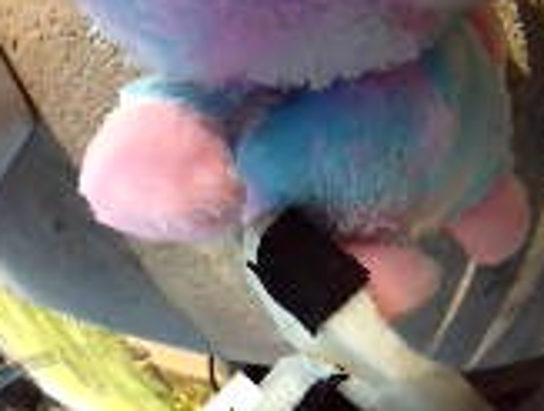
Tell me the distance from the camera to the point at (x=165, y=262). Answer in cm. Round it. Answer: 15 centimeters
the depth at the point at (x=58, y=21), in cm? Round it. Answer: 7 centimeters
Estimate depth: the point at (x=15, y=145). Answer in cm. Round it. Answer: 10 centimeters
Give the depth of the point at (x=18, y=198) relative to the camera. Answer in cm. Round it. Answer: 14 centimeters
